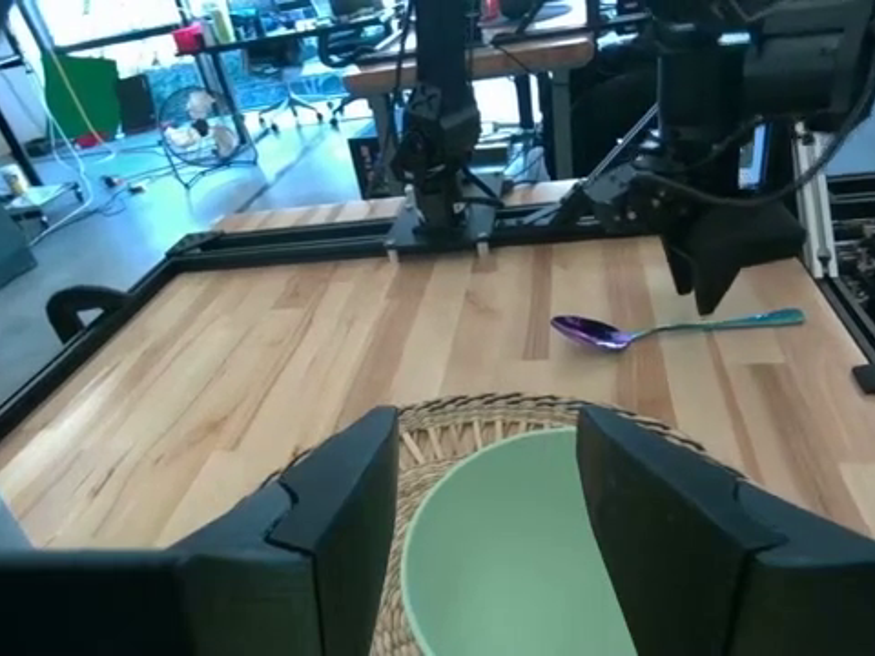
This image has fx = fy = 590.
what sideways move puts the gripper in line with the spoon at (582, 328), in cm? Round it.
12 cm right
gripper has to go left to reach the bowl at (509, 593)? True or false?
false
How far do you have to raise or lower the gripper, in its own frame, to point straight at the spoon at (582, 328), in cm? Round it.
12 cm down
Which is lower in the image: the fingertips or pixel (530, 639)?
pixel (530, 639)
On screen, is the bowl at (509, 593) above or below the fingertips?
below
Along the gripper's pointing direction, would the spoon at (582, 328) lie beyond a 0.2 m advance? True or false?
true
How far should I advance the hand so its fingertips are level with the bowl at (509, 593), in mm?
159 mm
